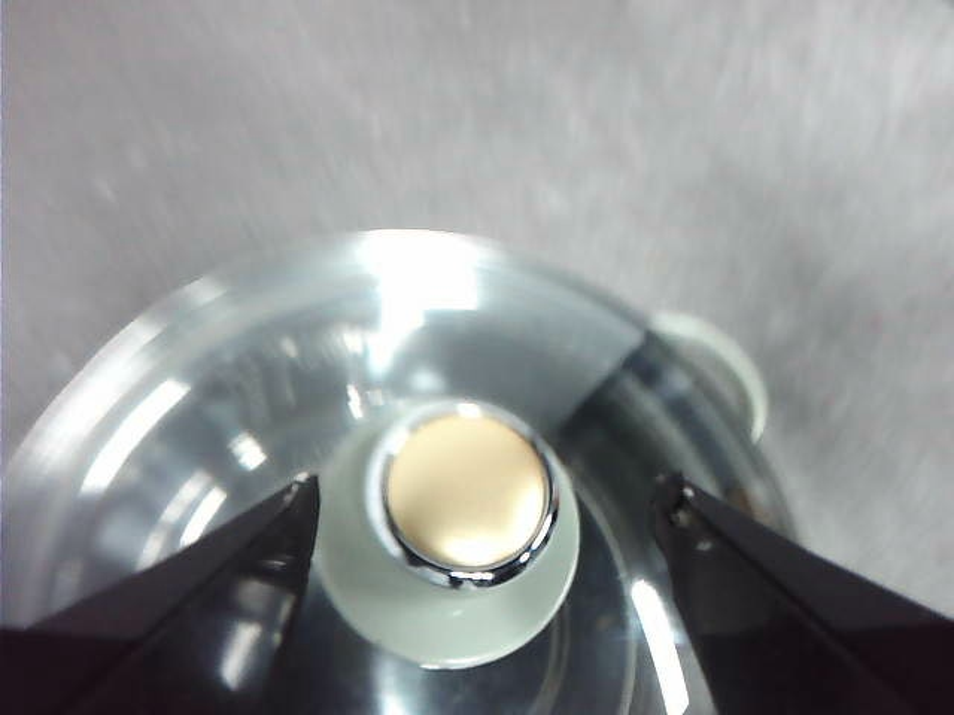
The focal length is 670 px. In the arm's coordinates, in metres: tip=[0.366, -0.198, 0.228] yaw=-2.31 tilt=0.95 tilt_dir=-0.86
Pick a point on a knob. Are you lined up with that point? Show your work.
Knob: at (465, 499)
Going straight down, the gripper lands at: (470, 538)
Offset right in the image ≈ -0.002 m
Offset up in the image ≈ 0.009 m
Image right, in the arm's axes = (cos(yaw), sin(yaw)) = (cos(-2.31), sin(-2.31)) = (-0.674, -0.739)
Image up, in the arm's axes = (-sin(yaw), cos(yaw)) = (0.739, -0.674)
Move = offset right × image right + offset up × image up = -0.002 × (-0.674, -0.739) + 0.009 × (0.739, -0.674) = (0.008, -0.005) m
Target = tip + move = (0.366, -0.198) + (0.008, -0.005) = (0.374, -0.203) m
Distance to move = √(0.008² + (-0.005)²) = 0.009 m
Lined up (within 0.02 m)? 0.009 < 0.02, so yes
